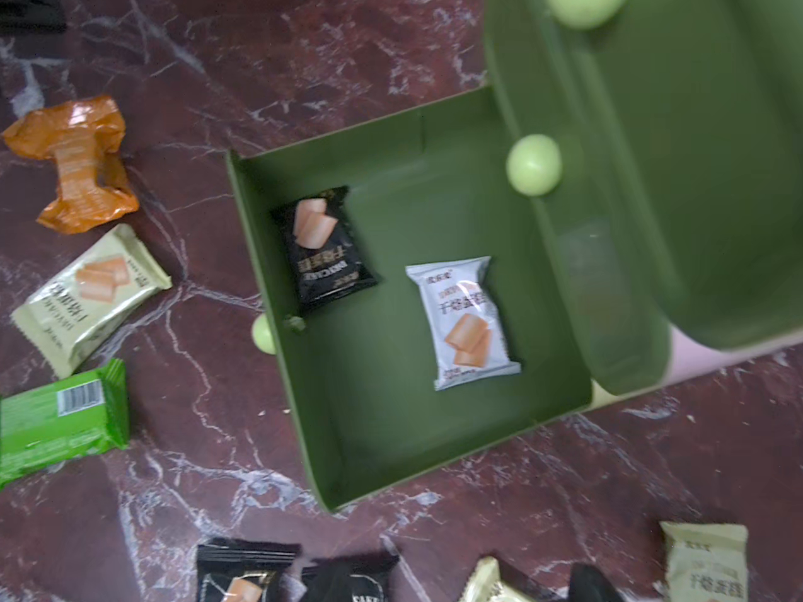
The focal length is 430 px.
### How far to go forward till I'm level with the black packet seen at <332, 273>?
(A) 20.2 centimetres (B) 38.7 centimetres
A

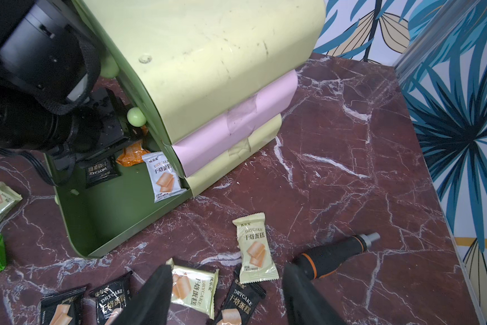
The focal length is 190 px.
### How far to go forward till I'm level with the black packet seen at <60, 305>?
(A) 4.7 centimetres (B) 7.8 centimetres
B

